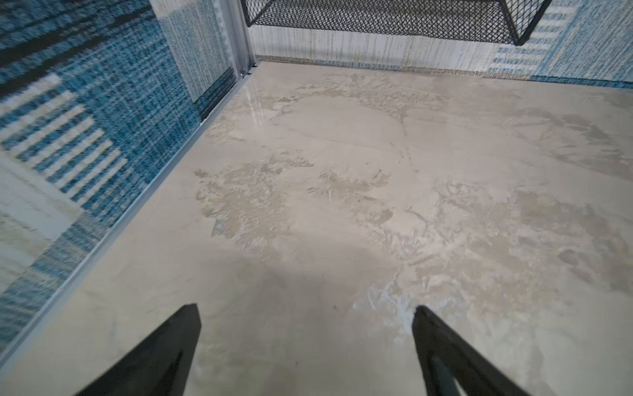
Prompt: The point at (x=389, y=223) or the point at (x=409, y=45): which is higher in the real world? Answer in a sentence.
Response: The one that's higher is the point at (x=409, y=45).

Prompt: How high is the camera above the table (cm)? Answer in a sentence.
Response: The camera is 17.7 centimetres above the table.

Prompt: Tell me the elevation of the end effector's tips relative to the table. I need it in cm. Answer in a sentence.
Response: The tool tip's height over the table is 7.2 centimetres.

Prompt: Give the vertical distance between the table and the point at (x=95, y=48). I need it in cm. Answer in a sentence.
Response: The point at (x=95, y=48) is 9.9 centimetres above the table.

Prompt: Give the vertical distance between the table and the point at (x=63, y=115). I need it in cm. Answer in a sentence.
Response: Measured up from the table, the point at (x=63, y=115) is at 6.9 centimetres.

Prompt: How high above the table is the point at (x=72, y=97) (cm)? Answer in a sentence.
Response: The point at (x=72, y=97) is 7.6 centimetres above the table.

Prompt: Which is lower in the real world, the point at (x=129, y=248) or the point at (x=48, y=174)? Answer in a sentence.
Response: Of the point at (x=129, y=248) and the point at (x=48, y=174), the point at (x=129, y=248) is lower.

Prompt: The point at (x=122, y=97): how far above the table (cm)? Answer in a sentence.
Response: Relative to the table, the height of the point at (x=122, y=97) is 5.2 centimetres.

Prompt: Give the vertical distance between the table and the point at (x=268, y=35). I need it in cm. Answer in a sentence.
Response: Measured up from the table, the point at (x=268, y=35) is at 2.9 centimetres.

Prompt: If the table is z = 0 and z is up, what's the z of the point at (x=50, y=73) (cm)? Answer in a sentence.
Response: Measured up from the table, the point at (x=50, y=73) is at 9.8 centimetres.

